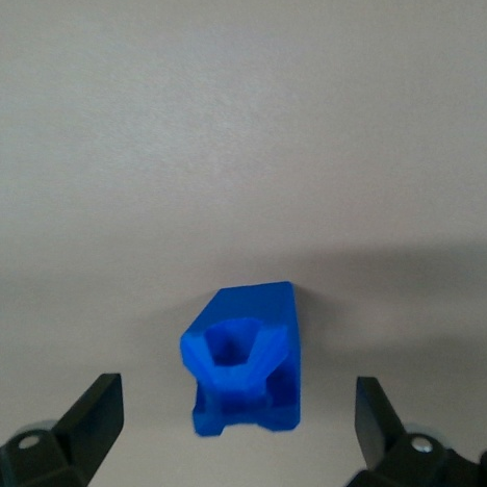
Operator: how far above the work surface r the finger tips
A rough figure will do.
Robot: 0.09 m.
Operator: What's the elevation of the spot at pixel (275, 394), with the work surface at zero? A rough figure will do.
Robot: 0.08 m.
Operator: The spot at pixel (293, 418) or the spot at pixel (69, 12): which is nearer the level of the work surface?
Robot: The spot at pixel (69, 12).
